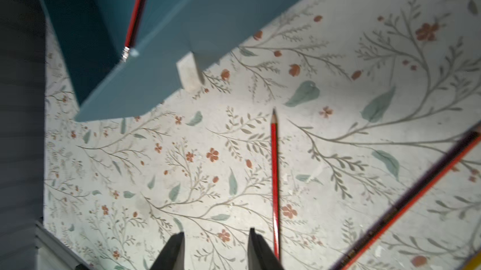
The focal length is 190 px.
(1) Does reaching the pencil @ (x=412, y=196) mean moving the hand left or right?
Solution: right
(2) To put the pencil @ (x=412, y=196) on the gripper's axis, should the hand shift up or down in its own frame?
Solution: down
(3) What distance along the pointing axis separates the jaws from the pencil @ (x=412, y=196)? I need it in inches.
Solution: 2.3 inches
